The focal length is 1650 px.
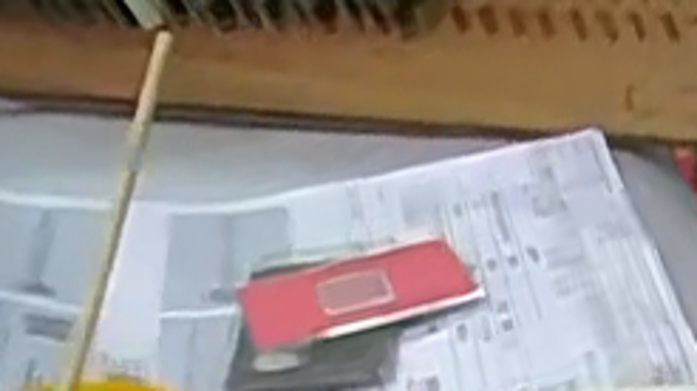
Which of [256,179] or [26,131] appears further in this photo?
[26,131]

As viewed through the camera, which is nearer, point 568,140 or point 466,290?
point 466,290

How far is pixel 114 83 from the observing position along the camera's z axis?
815mm

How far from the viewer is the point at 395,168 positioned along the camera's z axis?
0.71m

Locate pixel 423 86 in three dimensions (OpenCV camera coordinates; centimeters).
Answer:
(3.4, -4.9, 75.2)

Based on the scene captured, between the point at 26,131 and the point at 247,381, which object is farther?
the point at 26,131

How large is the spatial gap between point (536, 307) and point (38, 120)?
0.33 metres

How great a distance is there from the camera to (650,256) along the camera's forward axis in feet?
2.00

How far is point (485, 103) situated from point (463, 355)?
0.20 meters

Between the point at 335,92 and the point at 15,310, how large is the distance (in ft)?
0.70

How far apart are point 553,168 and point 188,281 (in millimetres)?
159

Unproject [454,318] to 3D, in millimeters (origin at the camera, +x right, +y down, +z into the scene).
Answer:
(38, 44, 594)

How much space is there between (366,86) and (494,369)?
0.23m

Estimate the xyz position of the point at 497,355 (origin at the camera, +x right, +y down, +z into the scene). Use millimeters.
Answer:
(51, 55, 569)

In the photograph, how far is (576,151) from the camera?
697 mm

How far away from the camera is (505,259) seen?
638 millimetres

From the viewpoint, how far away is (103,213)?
0.69 meters

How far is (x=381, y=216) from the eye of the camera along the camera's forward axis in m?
0.67

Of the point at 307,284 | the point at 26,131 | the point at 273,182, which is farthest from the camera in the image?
the point at 26,131

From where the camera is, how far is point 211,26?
0.76m

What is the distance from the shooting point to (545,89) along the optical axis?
737 mm

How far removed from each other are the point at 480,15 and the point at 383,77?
0.06 meters

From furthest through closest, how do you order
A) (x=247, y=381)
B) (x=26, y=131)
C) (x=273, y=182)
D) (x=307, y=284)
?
1. (x=26, y=131)
2. (x=273, y=182)
3. (x=307, y=284)
4. (x=247, y=381)
